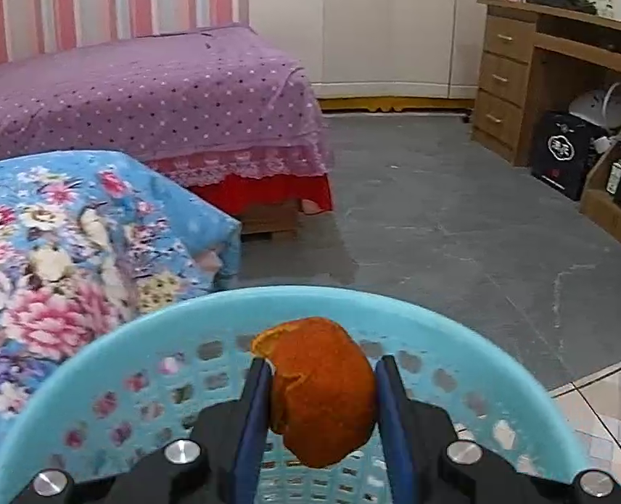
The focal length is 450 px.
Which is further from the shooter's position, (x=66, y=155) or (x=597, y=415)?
(x=597, y=415)

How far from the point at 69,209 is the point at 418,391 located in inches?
12.34

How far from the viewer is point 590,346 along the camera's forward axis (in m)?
0.882

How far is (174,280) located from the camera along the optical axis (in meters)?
0.398

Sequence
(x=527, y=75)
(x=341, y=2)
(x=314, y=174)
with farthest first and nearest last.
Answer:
1. (x=341, y=2)
2. (x=527, y=75)
3. (x=314, y=174)

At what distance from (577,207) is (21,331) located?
1.786 meters

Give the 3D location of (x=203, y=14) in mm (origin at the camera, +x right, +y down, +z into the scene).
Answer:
(-700, -1539, 2550)

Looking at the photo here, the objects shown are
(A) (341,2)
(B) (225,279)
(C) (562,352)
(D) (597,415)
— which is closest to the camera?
(B) (225,279)

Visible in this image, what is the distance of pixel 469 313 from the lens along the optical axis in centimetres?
100.7

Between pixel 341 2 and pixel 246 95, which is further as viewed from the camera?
pixel 341 2

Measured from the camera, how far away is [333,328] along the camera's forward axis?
0.396 ft

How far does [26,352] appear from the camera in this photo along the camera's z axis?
8.25 inches

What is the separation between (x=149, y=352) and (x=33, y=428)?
0.255ft

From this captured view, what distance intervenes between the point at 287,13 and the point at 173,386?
2.310m

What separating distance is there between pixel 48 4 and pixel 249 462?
10.475ft

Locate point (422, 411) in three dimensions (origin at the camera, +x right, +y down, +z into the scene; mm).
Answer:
(25, 36, 93)

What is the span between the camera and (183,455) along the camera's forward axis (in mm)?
75

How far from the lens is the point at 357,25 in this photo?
2239mm

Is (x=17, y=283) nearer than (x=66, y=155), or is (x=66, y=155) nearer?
(x=17, y=283)

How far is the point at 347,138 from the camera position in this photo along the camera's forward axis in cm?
207.5

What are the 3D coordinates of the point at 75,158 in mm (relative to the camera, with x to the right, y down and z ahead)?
(-255, -101, 430)

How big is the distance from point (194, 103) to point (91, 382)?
87.0cm

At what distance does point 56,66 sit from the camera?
4.536 ft
